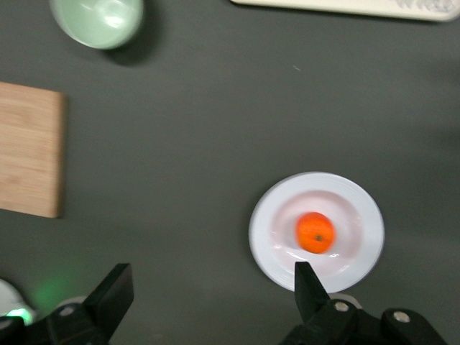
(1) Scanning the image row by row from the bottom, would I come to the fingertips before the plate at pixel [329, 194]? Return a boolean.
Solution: True.
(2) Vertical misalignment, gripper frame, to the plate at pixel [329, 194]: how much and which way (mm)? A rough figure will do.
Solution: Up by 2 mm.
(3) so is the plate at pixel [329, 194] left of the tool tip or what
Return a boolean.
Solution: False
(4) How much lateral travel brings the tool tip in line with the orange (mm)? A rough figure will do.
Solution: Right by 150 mm.
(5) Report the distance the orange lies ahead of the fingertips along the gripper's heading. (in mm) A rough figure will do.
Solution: 302 mm.
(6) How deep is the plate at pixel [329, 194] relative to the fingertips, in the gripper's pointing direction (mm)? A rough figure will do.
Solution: 315 mm.
